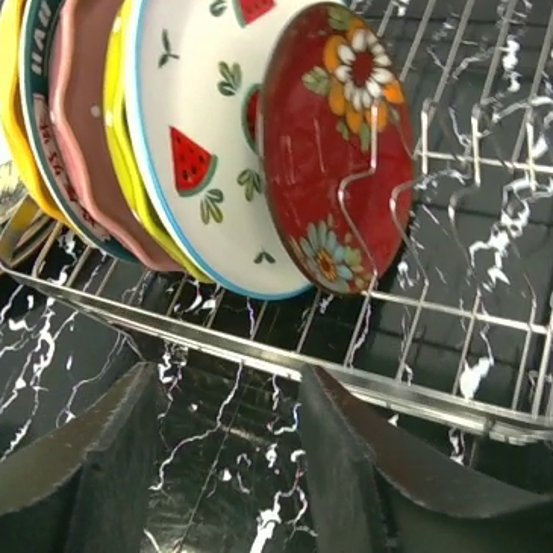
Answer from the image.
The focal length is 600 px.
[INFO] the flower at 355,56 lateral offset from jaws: Right by 73 mm
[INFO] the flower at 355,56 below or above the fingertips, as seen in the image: Above
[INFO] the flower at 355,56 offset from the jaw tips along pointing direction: 252 mm
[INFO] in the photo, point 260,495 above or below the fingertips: Below
